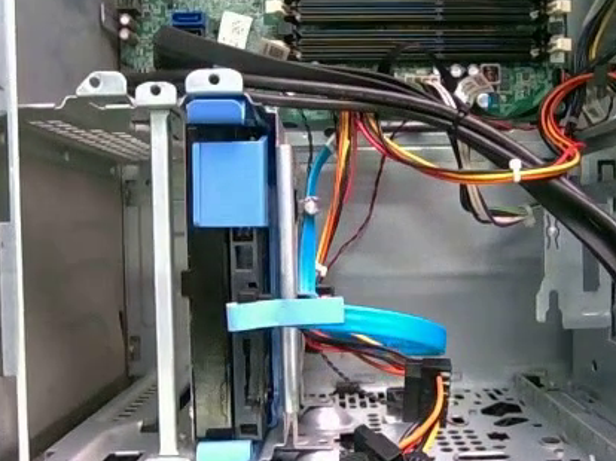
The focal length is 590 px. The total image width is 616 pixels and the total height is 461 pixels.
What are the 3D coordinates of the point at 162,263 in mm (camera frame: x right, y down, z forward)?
(-45, 10, 186)

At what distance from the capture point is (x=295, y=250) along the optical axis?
0.195 m

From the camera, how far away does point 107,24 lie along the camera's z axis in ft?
1.022

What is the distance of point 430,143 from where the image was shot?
1.095 feet

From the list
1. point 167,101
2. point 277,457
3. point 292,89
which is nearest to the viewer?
point 167,101

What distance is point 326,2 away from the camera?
316 mm

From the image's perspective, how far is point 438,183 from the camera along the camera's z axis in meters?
0.337

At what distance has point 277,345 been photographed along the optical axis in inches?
7.58

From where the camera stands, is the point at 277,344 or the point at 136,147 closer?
the point at 277,344

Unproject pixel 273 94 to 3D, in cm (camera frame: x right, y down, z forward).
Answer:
(-1.4, -5.7, 25.1)

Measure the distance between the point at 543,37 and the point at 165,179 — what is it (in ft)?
0.730

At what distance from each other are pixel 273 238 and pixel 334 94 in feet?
0.290

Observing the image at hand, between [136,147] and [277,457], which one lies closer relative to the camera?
[277,457]

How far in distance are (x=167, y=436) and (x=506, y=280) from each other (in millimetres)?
221

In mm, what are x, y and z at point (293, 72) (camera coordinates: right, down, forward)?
(-6, -67, 251)

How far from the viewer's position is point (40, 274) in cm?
23.6

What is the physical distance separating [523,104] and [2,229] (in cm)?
25.9

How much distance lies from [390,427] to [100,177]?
0.614ft

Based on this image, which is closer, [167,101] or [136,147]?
[167,101]

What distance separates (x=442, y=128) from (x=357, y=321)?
124 mm

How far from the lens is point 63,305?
0.829ft

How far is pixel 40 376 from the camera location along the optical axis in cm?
22.4

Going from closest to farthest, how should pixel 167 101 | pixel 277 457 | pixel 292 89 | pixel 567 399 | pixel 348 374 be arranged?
1. pixel 167 101
2. pixel 277 457
3. pixel 292 89
4. pixel 567 399
5. pixel 348 374
